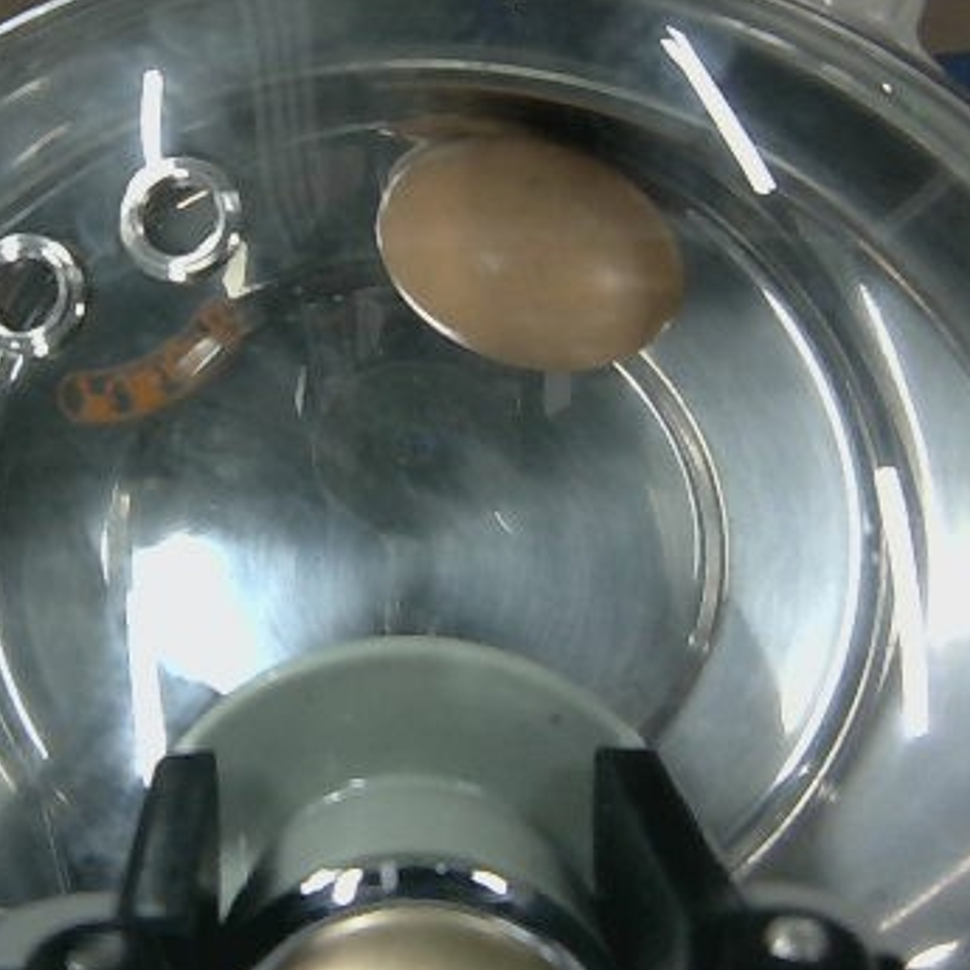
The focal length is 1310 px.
Operator: From the jaws, how far left or right is the egg, in m?
Robot: 0.026 to the right
Operator: gripper to the lid: go left or go right?
Robot: left
Operator: For pointing straight at the lid, is the needed shift up or down in the camera frame?
Robot: up
Operator: how far do the fingers have to go forward to get to the egg
I need it in m. Just the number.
Robot: 0.083
Operator: what's the forward distance to the lid from the fingertips along the gripper's axis
I need it in m. Just the number.
Robot: 0.117
